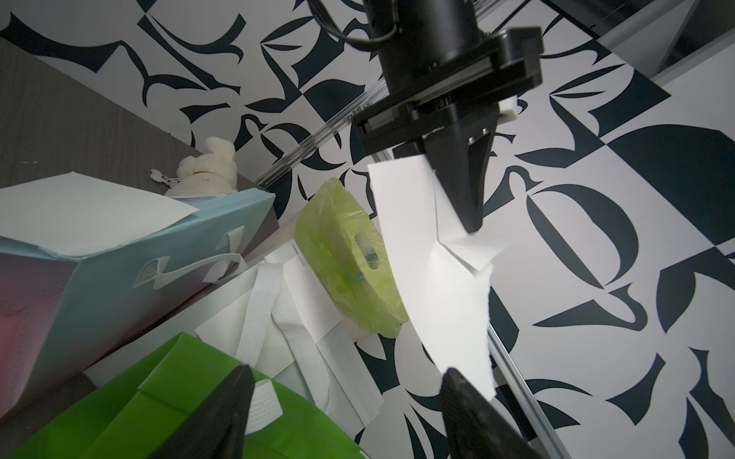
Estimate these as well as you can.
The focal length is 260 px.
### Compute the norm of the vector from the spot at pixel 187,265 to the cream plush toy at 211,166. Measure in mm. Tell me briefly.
Straight line: 325 millimetres.

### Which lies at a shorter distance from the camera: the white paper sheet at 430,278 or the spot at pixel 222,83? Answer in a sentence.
The white paper sheet at 430,278 is nearer the lens.

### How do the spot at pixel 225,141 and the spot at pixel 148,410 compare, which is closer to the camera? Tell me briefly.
Looks like the spot at pixel 148,410.

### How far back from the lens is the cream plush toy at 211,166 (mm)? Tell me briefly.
Close to 513 millimetres.

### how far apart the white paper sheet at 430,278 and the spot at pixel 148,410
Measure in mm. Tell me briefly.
Estimated: 171 millimetres.

